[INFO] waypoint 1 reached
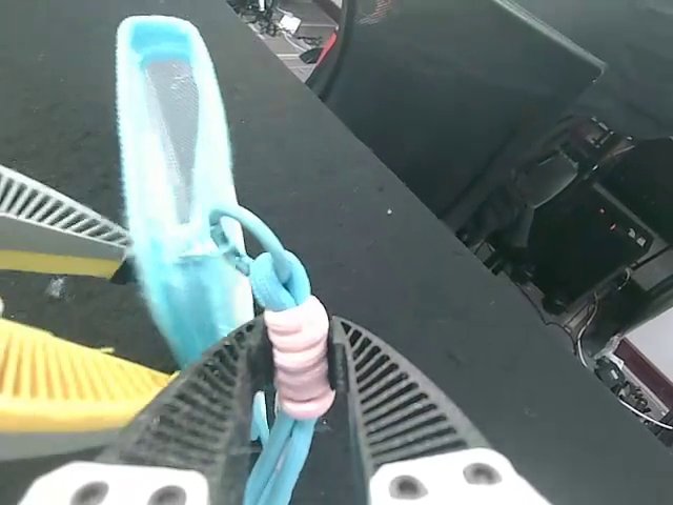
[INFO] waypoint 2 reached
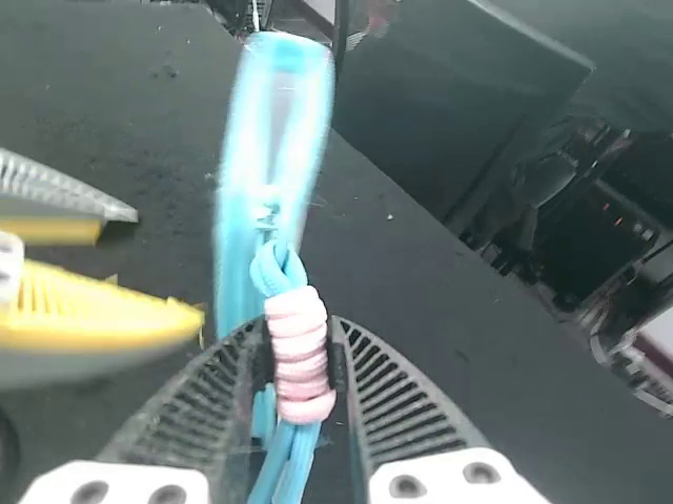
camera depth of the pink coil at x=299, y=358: 12.2 cm
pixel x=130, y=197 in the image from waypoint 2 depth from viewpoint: 40.9 cm
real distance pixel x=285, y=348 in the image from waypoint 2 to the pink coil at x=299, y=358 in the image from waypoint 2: 0.4 cm
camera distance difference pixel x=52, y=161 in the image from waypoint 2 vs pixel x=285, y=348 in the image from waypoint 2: 28.8 cm
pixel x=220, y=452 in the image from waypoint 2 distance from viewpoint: 8.2 cm
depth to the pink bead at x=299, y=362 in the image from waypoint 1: 12.2 cm
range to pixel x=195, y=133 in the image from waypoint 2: 49.6 cm
